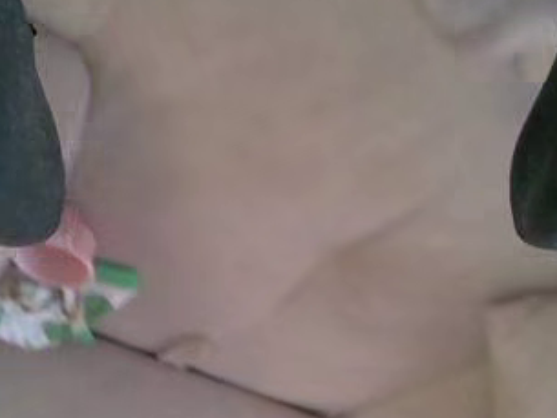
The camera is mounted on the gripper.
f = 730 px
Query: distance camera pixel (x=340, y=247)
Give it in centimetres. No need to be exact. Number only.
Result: 69
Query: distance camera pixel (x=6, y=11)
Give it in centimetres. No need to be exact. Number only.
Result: 7
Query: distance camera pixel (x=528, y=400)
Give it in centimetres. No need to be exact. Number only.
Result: 70
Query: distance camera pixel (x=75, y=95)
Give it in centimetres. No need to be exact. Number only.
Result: 49
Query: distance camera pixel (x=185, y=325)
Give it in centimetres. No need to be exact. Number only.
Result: 84
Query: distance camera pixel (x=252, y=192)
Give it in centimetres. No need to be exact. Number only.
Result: 62
